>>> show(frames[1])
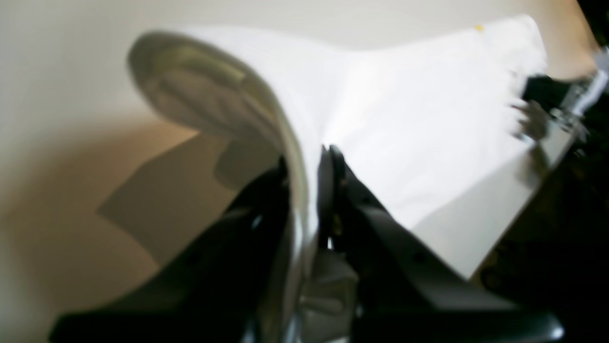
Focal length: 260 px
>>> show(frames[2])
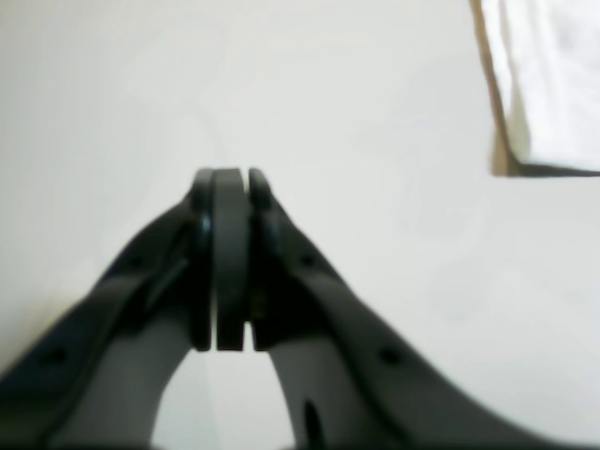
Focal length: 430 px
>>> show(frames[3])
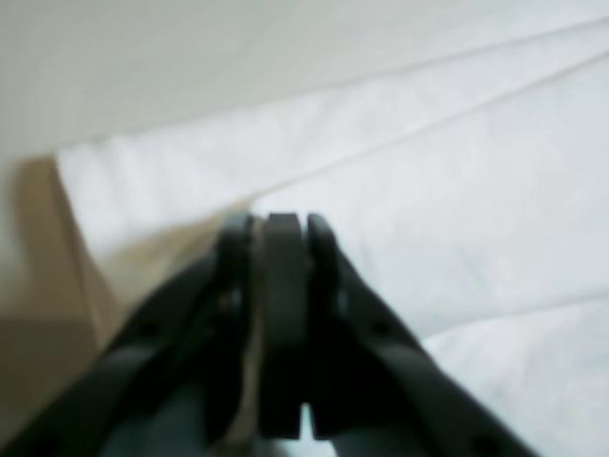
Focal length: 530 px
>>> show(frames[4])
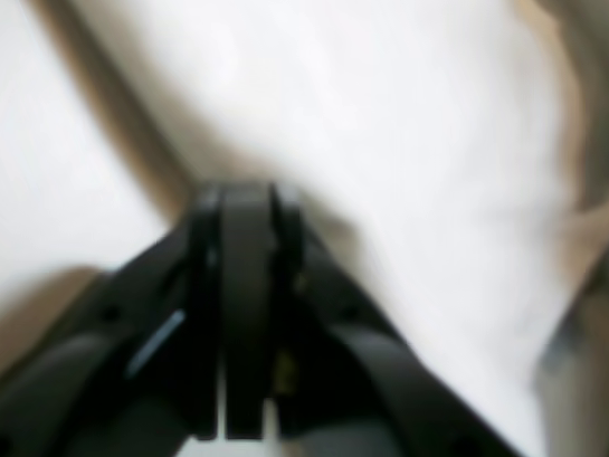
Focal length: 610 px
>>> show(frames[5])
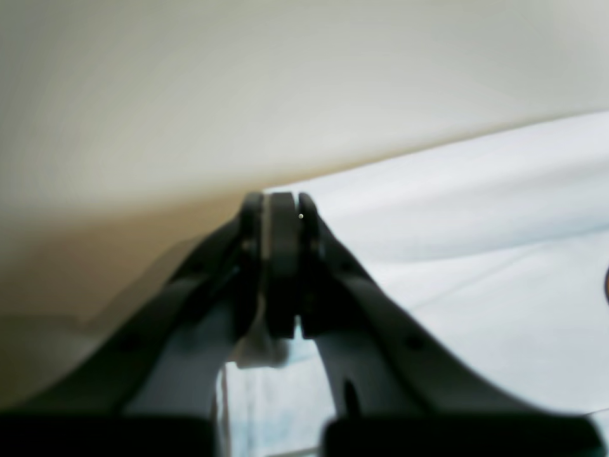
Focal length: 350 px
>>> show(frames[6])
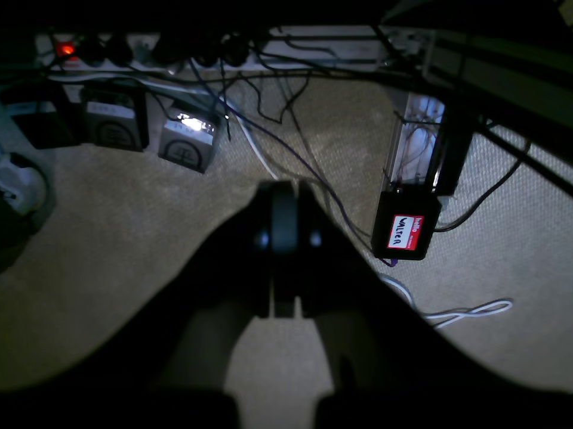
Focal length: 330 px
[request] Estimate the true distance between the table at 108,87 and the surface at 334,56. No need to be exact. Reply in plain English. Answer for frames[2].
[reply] The table at 108,87 and the surface at 334,56 sit about 0.16 meters from each other.
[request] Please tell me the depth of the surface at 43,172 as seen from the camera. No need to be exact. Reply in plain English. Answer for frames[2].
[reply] In camera coordinates, the surface at 43,172 has a depth of 0.27 meters.
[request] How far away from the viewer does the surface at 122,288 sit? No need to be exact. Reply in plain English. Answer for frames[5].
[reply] The surface at 122,288 sits 0.16 meters from the camera.
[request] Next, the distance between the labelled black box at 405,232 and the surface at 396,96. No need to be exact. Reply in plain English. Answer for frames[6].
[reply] The estimated distance from the surface at 396,96 to the labelled black box at 405,232 is 0.24 meters.
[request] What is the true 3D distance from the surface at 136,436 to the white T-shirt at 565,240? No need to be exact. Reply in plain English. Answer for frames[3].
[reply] The Euclidean distance from the surface at 136,436 to the white T-shirt at 565,240 measures 0.14 meters.
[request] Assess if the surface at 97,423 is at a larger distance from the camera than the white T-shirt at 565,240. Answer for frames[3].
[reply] No
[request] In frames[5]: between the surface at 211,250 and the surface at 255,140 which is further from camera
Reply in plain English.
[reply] Of the two, the surface at 211,250 and the surface at 255,140, the farther is the surface at 255,140.
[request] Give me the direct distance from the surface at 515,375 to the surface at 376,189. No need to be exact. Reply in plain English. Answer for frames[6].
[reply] From the surface at 515,375 to the surface at 376,189 it is 0.70 meters.
